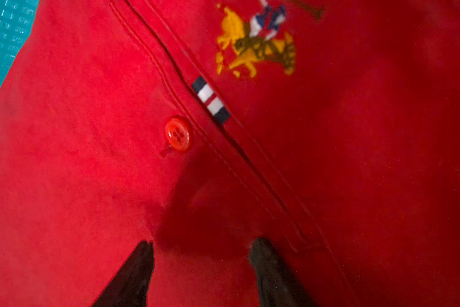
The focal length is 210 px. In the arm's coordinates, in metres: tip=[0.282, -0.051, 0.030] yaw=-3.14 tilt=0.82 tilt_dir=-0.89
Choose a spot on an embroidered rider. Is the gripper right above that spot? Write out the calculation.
Embroidered rider: at (256, 43)
Going straight down, the gripper lands at: (207, 247)
Offset right in the picture ≈ 0.032 m
Offset up in the picture ≈ 0.081 m
Picture right, in the arm's axes = (cos(yaw), sin(yaw)) = (cos(-3.14), sin(-3.14)) = (-1.000, -0.002)
Picture up, in the arm's axes = (-sin(yaw), cos(yaw)) = (0.002, -1.000)
Move = offset right × picture right + offset up × picture up = 0.032 × (-1.000, -0.002) + 0.081 × (0.002, -1.000) = (-0.032, -0.081) m
Goal = tip + move = (0.282, -0.051) + (-0.032, -0.081) = (0.250, -0.132) m
Distance to move = √((-0.032)² + (-0.081)²) = 0.087 m
Lined up (within 0.02 m)? 0.087 ≥ 0.02, so no
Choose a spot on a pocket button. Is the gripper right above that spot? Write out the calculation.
Pocket button: at (178, 134)
Going straight down, the gripper lands at: (207, 247)
Offset right in the picture ≈ -0.007 m
Offset up in the picture ≈ 0.049 m
Picture right, in the arm's axes = (cos(yaw), sin(yaw)) = (cos(-3.14), sin(-3.14)) = (-1.000, -0.002)
Picture up, in the arm's axes = (-sin(yaw), cos(yaw)) = (0.002, -1.000)
Move = offset right × picture right + offset up × picture up = -0.007 × (-1.000, -0.002) + 0.049 × (0.002, -1.000) = (0.007, -0.049) m
Goal = tip + move = (0.282, -0.051) + (0.007, -0.049) = (0.289, -0.100) m
Distance to move = √(0.007² + (-0.049)²) = 0.049 m
Lined up (within 0.02 m)? 0.049 ≥ 0.02, so no
